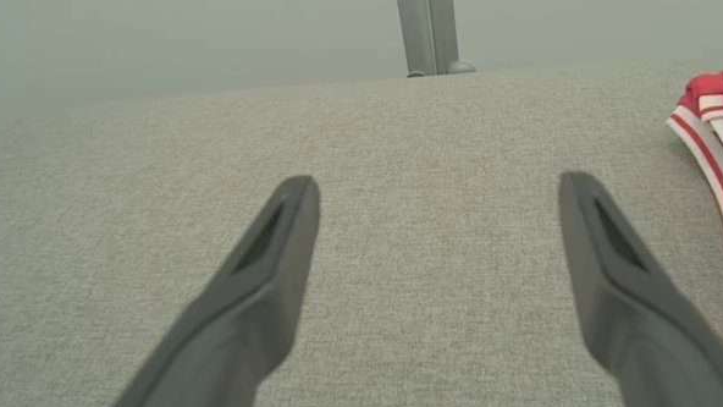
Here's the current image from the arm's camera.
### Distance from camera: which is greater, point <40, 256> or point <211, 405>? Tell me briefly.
That would be point <40, 256>.

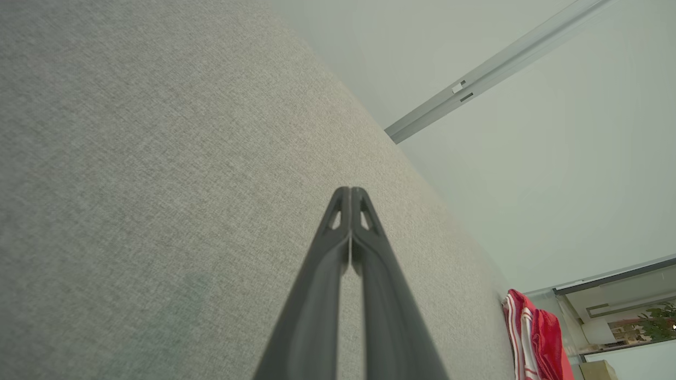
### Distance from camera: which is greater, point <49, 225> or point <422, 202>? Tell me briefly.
That would be point <422, 202>.

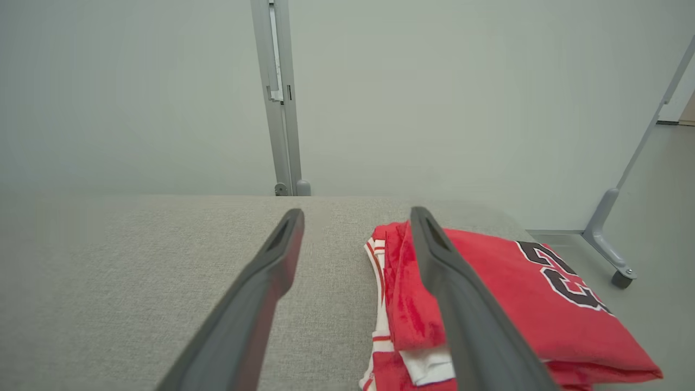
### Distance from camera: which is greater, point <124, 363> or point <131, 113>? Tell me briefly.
That would be point <131, 113>.

